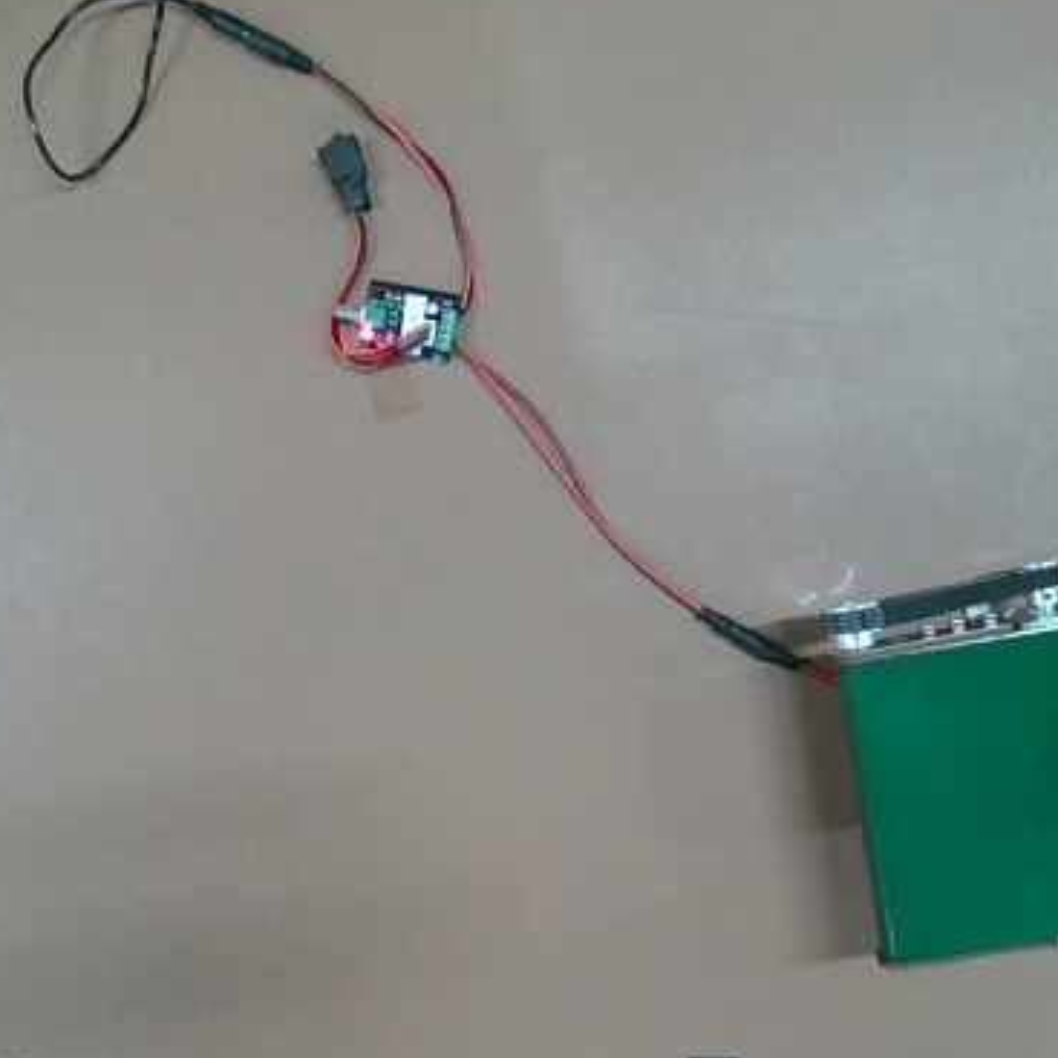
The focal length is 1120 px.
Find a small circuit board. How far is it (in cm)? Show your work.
Position in the image: (407, 315)
Edge pixels: (365, 312), (455, 331)
Span in the image = √((455 - 365)² + (331 - 312)²) = 92 px
Real span ≈ 4.8 cm
Depth = focal length × real span / span in the image = 1120 × 4.8 / 92 = 58.4 cm
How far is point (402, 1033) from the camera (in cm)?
63.5
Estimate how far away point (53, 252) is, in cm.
59.7
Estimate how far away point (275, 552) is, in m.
0.607
